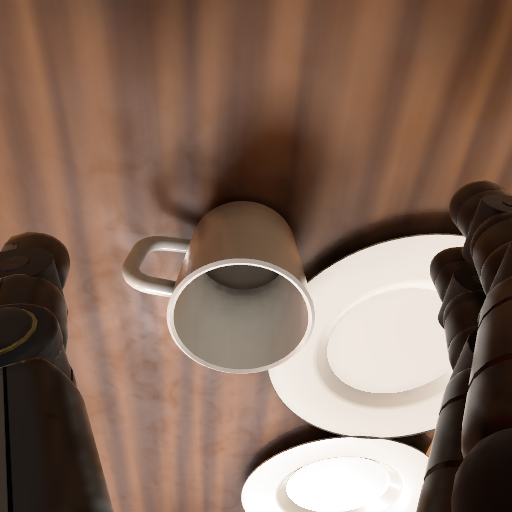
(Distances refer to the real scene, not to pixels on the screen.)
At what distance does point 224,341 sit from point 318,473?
0.321 metres

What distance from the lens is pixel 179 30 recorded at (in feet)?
0.727

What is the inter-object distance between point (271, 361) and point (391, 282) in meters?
0.132

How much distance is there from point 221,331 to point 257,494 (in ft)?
1.071

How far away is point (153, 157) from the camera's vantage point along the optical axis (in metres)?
0.260

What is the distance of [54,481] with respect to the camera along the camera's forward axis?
63 millimetres

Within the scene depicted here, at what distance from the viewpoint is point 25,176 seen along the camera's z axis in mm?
266

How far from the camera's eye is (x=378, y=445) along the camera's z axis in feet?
1.361

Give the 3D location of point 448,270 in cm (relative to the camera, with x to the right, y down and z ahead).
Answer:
(7.9, 0.6, 14.7)

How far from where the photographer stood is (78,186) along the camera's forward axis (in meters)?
0.270

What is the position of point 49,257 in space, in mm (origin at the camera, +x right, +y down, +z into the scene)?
(-76, 1, 131)

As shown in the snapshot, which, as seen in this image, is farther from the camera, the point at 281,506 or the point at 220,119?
the point at 281,506

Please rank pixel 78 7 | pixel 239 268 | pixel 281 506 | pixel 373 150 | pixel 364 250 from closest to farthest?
pixel 78 7 < pixel 373 150 < pixel 364 250 < pixel 239 268 < pixel 281 506

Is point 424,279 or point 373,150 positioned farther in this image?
point 424,279

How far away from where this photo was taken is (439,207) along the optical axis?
0.284 meters

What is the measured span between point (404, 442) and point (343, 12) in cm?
46.0

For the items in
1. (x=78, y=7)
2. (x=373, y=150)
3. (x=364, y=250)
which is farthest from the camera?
(x=364, y=250)

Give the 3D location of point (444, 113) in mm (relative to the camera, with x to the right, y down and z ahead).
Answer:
(132, -100, 249)

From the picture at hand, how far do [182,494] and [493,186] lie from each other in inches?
21.26

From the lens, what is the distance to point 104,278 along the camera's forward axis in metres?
0.312

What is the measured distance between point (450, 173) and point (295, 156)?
4.71 inches

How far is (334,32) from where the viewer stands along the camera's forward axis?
0.223 m
